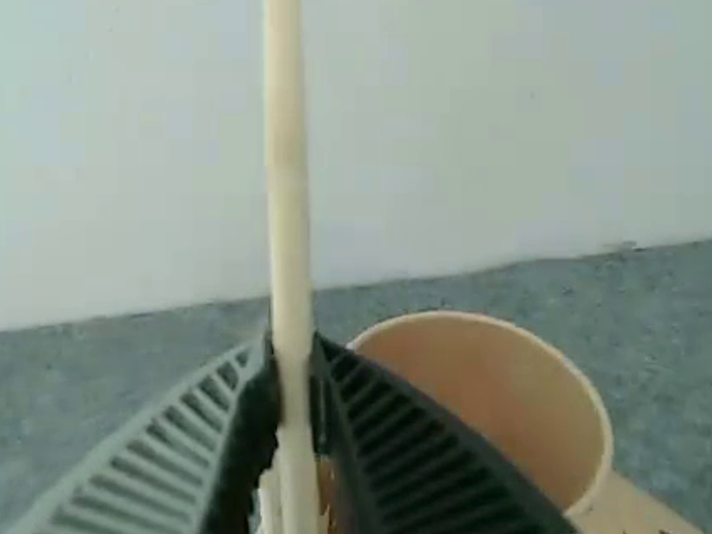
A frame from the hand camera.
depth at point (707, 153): 57.2 cm
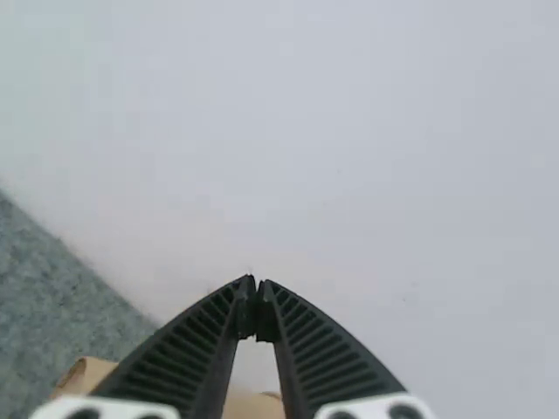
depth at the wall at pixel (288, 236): 22.1 cm
